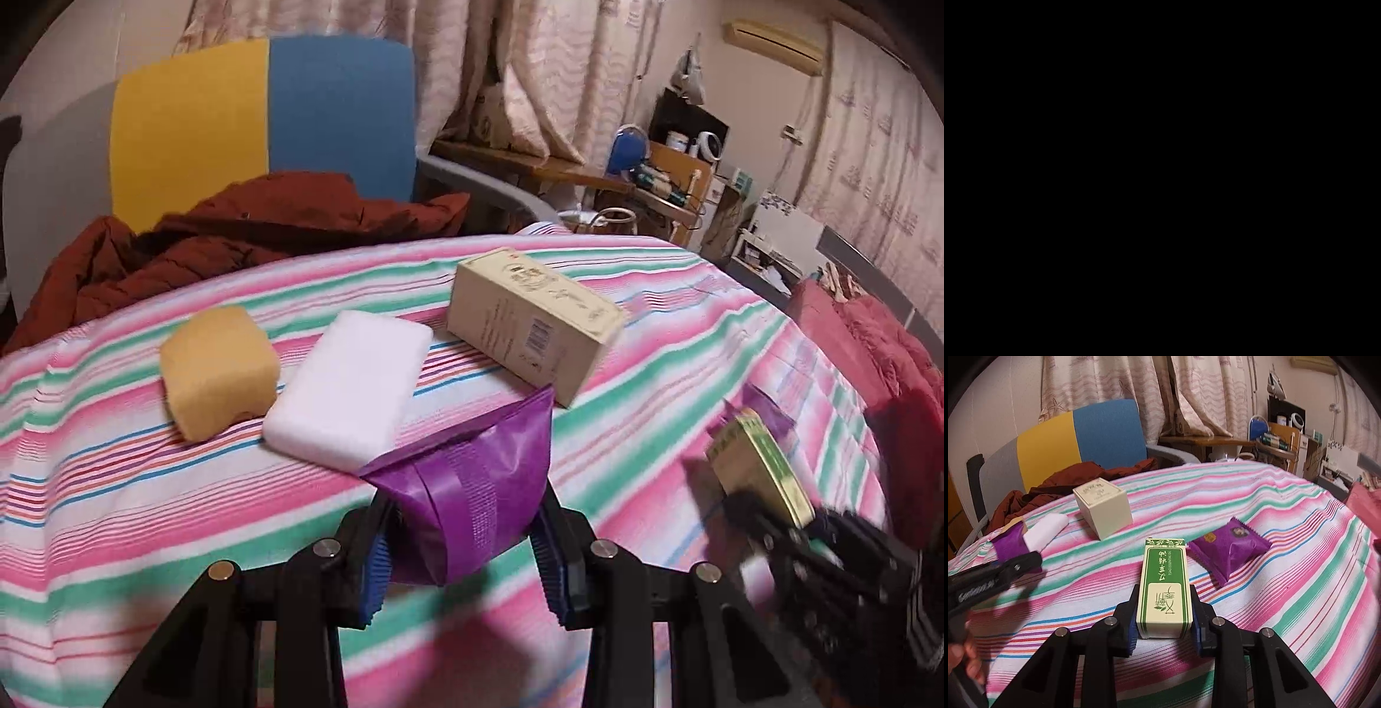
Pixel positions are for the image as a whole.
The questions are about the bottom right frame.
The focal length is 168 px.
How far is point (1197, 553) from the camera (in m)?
0.16
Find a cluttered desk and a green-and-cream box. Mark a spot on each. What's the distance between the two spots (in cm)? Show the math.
Cluttered desk: at (1272, 442), depth: about 104.6 cm
Green-and-cream box: at (1164, 586), depth: about 9.9 cm
Offset across the image: about 137.7 cm
Depth offset = 104.6 - 9.9 = 94.7 cm
Straight-line distance = sqrt(offset across the image^2 + depth offset^2) = sqrt(137.7^2 + 94.7^2) = 167.1 cm
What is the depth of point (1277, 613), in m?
0.09
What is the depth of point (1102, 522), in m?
0.19
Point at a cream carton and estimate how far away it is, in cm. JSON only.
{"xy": [1103, 506], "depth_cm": 18.1}
